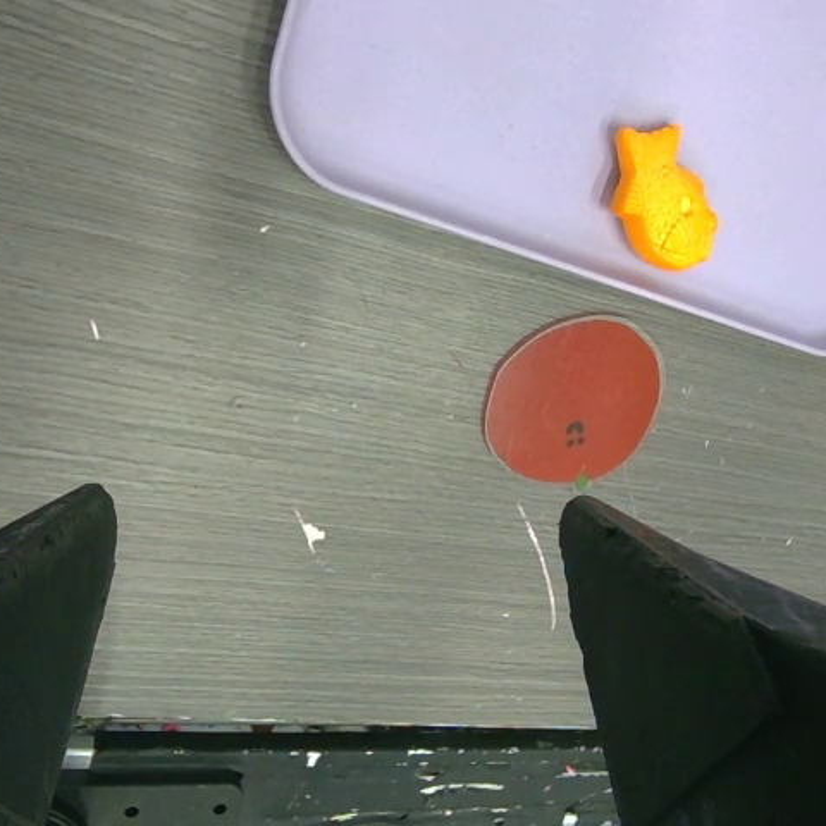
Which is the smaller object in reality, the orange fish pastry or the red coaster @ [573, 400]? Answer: orange fish pastry
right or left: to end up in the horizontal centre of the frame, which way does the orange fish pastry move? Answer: left
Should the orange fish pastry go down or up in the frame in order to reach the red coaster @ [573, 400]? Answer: down
